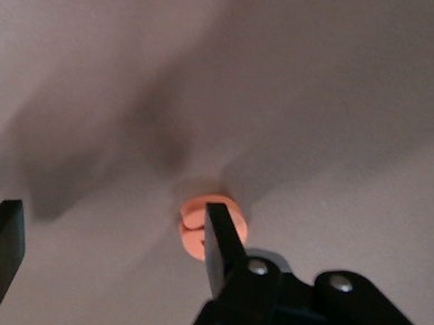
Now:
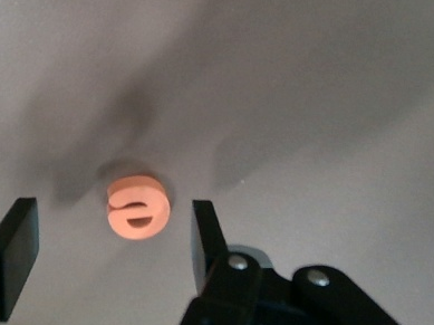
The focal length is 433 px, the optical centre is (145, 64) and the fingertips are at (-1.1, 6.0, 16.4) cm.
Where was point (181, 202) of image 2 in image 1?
[257, 223]
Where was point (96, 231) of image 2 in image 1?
[172, 253]
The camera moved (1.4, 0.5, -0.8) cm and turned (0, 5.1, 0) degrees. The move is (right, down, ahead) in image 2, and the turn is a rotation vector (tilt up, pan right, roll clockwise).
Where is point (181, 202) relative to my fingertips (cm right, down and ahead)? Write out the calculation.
Same point in image 1: (257, 223)
Lens distortion: small
Without the rotation = (257, 223) rotated by (0, -5.1, 0) degrees = (217, 220)
Parallax in x = 217 - 181 = 36 px
Pixels from centre = 217 - 145 = 72 px
Depth = (focal length * move right - pixels from centre * move ahead) / parallax = (433 * 1.4 - 72 * (-0.8)) / 36 = (606.2 - (-57.6)) / 36 = 663.8 / 36 = 18.4 cm
Right of the camera = (x - centre x) * depth / focal length = (181 - 145) * 18.4 / 433 = 1.5 cm
Down from the camera = (y - centre y) * depth / focal length = (202 - 64) * 18.4 / 433 = 5.9 cm
Offset = (right, down, depth) - fingertips = (1.5, 5.9, 18.4) - (-1.1, 6.0, 16.4) = (2.6, -0.1, 2.0) cm
Would the fingertips close on that exact spot? no
